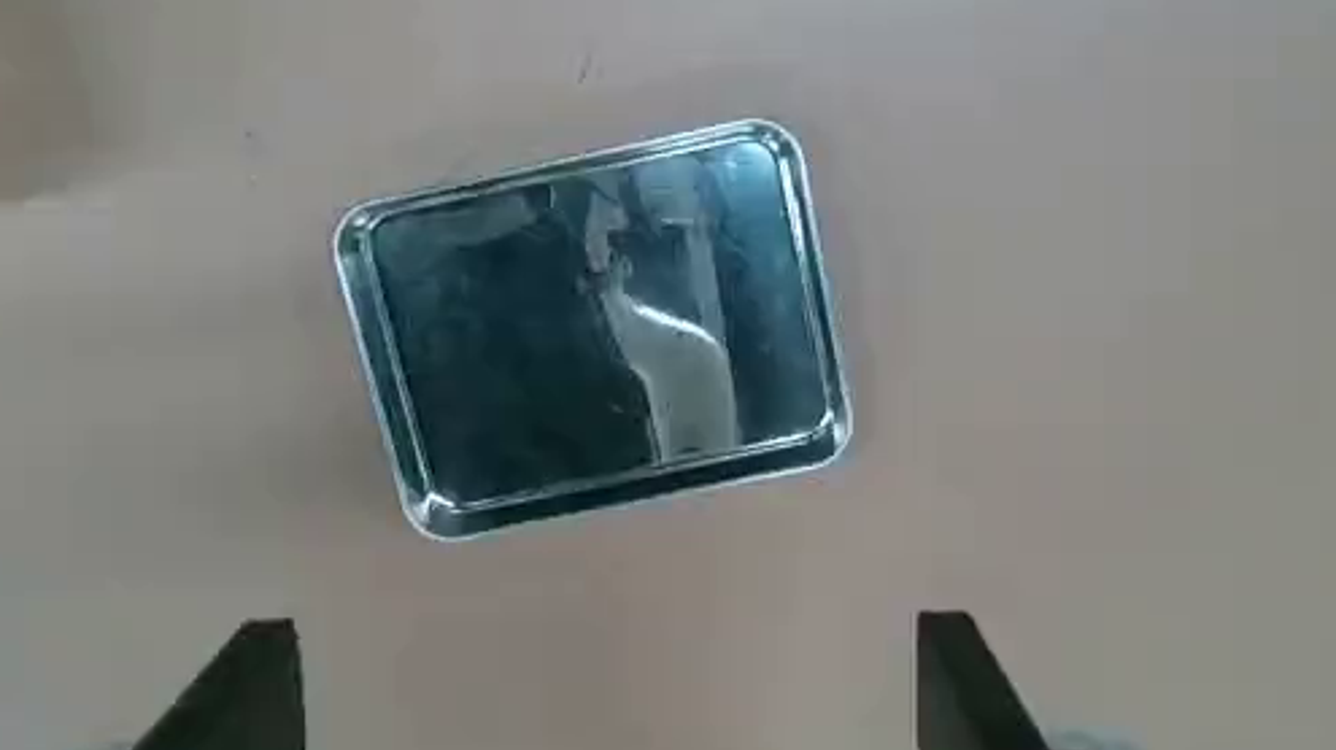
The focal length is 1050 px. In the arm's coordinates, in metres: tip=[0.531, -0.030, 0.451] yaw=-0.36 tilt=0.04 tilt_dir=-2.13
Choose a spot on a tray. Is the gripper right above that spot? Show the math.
Tray: at (592, 330)
Spot straight below the gripper: (669, 231)
Gap right in the image ≈ -0.044 m
Gap up in the image ≈ -0.056 m
Image right, in the arm's axes = (cos(yaw), sin(yaw)) = (cos(-0.36), sin(-0.36)) = (0.936, -0.352)
Image up, in the arm's axes = (-sin(yaw), cos(yaw)) = (0.352, 0.936)
Move = gap right × image right + gap up × image up = -0.044 × (0.936, -0.352) + (-0.056) × (0.352, 0.936) = (-0.061, -0.037) m
Goal = tip + move = (0.531, -0.030) + (-0.061, -0.037) = (0.470, -0.067) m
Length of the move = √((-0.061)² + (-0.037)²) = 0.071 m
Lined up (within 0.02 m)? 0.071 ≥ 0.02, so no
